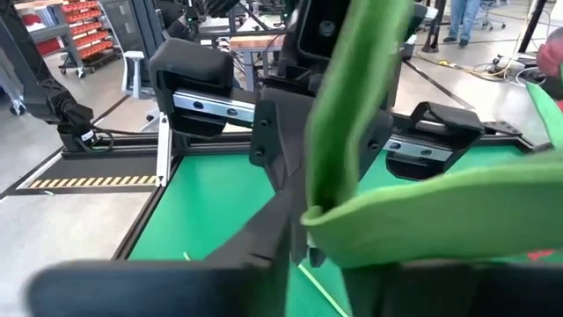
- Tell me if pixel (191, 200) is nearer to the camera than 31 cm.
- No.
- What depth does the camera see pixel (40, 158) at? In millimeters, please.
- ~2335 mm.
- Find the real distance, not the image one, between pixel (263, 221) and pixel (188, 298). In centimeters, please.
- ~4.3 cm.
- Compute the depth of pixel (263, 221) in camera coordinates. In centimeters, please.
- ~7.8 cm.
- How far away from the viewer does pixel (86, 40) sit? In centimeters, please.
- ~397.8 cm.
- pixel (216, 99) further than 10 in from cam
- No.
